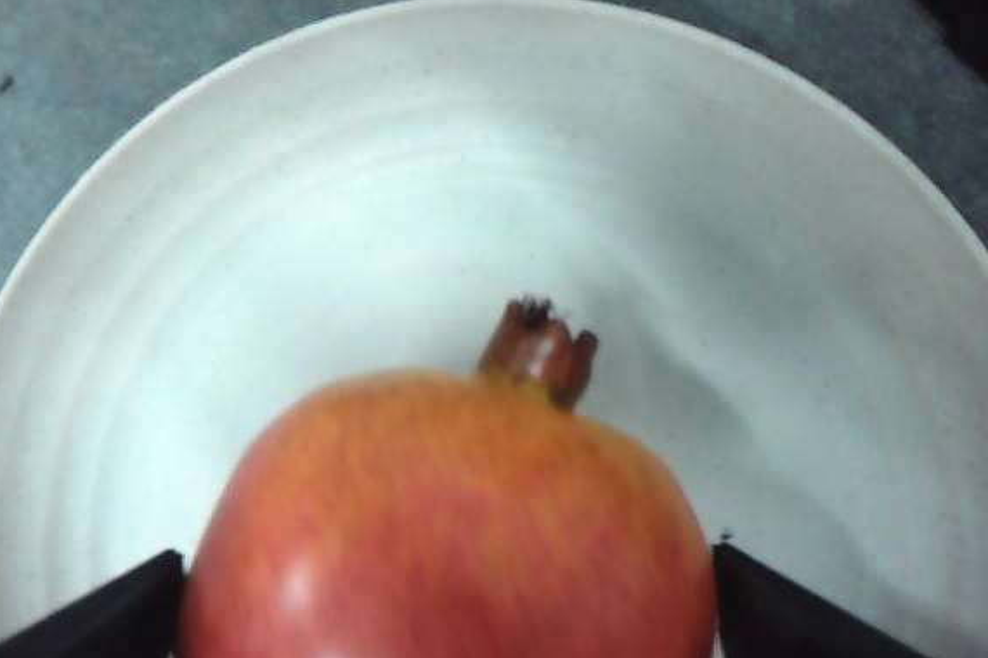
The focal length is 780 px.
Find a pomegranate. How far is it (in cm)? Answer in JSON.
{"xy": [451, 596], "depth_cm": 8.7}
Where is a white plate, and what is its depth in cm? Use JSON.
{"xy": [335, 210], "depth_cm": 16.4}
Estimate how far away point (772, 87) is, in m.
0.133
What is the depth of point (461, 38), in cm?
14.6
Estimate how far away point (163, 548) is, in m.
0.165
